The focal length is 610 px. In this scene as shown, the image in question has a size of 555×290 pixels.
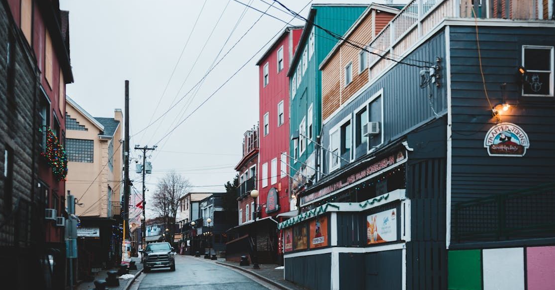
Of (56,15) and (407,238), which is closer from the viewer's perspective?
(407,238)

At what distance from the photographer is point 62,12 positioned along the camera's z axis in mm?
25896

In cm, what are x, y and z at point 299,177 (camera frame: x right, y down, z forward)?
(115, 168, 3190)

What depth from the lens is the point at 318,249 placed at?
1837 cm

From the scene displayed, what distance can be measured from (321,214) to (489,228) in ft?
18.6

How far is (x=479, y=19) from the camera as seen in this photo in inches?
575

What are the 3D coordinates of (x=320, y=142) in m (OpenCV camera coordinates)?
(1.87, -0.12, 26.34)

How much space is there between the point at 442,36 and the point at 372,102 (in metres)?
5.19

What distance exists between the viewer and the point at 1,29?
11.7 meters

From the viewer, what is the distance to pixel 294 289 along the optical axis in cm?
1983

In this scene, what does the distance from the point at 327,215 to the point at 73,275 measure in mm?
10589

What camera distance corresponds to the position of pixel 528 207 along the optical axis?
13.4 m

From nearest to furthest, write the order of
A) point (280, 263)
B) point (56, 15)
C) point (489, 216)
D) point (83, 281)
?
point (489, 216) → point (56, 15) → point (83, 281) → point (280, 263)

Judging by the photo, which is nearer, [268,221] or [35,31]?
[35,31]

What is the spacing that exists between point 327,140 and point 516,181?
1164cm

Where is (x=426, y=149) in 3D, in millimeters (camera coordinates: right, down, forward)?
(3510, 111, 14321)

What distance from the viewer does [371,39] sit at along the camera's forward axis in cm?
2024

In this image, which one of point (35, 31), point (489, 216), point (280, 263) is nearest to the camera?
point (489, 216)

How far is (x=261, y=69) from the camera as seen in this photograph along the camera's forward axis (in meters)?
43.3

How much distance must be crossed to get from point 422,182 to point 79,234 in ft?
105

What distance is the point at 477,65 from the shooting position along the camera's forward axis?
47.8 feet

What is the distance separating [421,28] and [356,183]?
211 inches

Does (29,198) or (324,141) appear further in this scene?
(324,141)
